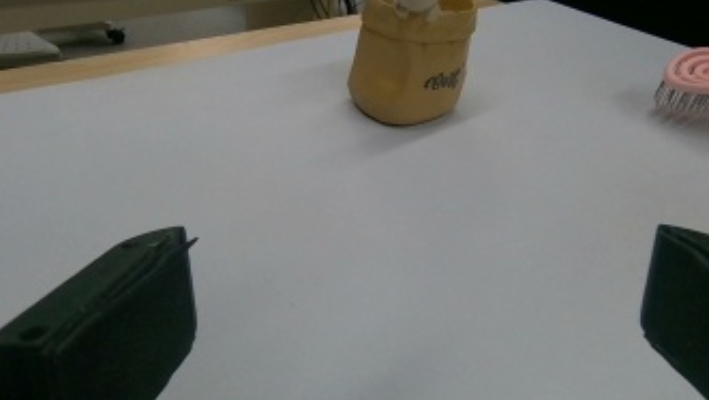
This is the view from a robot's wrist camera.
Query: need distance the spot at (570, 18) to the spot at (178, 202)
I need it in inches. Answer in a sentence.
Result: Going straight from the spot at (570, 18) to the spot at (178, 202) covers 22.9 inches.
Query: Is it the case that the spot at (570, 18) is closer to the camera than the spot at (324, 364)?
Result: no
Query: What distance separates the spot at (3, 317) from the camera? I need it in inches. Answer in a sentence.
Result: Looking through the camera, the spot at (3, 317) is about 7.1 inches away.
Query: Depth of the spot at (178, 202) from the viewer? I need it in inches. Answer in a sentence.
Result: The spot at (178, 202) has a depth from the camera of 9.6 inches.
